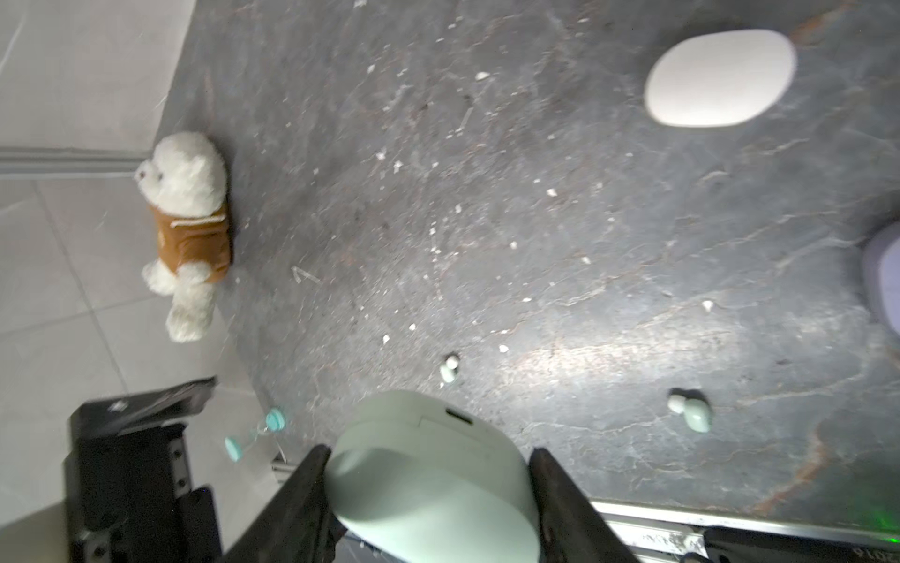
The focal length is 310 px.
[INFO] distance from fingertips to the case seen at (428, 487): 2 cm
